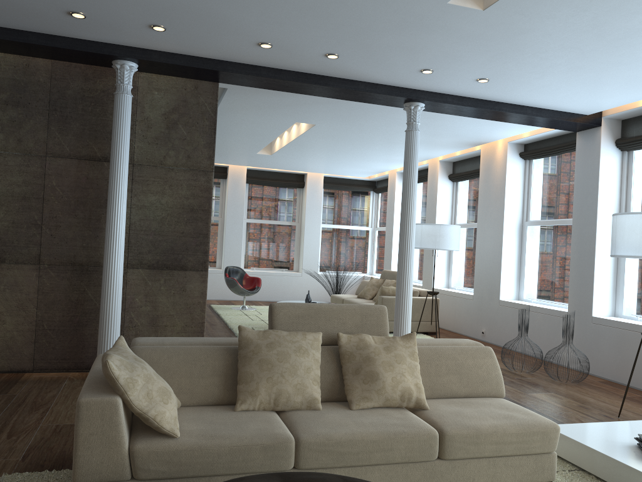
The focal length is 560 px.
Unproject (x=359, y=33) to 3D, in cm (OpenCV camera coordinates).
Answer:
(30, -163, 437)

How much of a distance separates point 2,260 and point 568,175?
267 inches

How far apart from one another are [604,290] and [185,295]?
477 centimetres

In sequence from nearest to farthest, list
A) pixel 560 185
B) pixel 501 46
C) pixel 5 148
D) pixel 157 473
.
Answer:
1. pixel 157 473
2. pixel 501 46
3. pixel 5 148
4. pixel 560 185

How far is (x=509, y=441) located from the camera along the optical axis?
3048mm

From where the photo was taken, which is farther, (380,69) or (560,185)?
(560,185)

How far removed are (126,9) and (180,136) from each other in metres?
1.53

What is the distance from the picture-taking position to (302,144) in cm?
925

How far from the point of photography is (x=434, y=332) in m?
8.91

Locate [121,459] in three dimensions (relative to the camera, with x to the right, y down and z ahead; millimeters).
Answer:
(-887, 971, 2471)

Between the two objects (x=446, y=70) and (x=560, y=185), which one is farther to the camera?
(x=560, y=185)

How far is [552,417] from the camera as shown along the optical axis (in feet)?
15.2

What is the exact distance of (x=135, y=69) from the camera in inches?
203

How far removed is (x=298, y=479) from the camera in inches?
88.9

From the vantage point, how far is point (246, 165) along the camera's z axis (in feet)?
39.9

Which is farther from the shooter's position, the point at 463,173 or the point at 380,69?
the point at 463,173

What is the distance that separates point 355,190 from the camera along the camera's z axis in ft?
44.4

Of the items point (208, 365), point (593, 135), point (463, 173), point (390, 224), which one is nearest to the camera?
point (208, 365)

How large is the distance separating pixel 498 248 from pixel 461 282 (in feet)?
5.49

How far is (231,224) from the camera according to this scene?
1242cm

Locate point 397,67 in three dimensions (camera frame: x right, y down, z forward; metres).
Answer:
(0.71, -1.60, 5.13)

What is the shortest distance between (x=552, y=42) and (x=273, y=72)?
2.48 meters

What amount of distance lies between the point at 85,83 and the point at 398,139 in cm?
463
